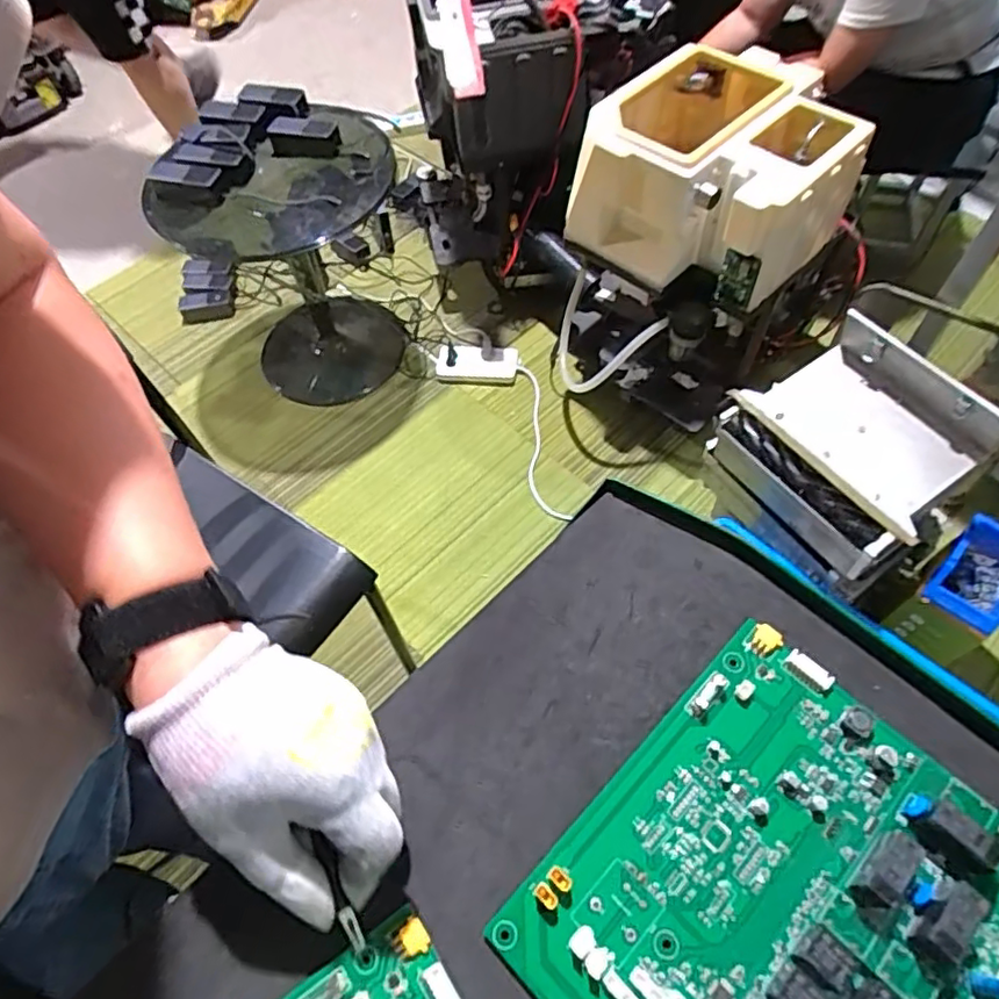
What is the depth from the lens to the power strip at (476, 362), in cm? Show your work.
Edge pixels: (435, 362), (517, 366)
Actual span across the view ≈ 20.1 cm
Span in the image = sqrt((517 - 435)^2 + (366 - 362)^2) = 82 px
Focal length ≈ 680 px
Depth = focal length * actual span / span in the image = 680 * 20.1 / 82 = 166.7 cm
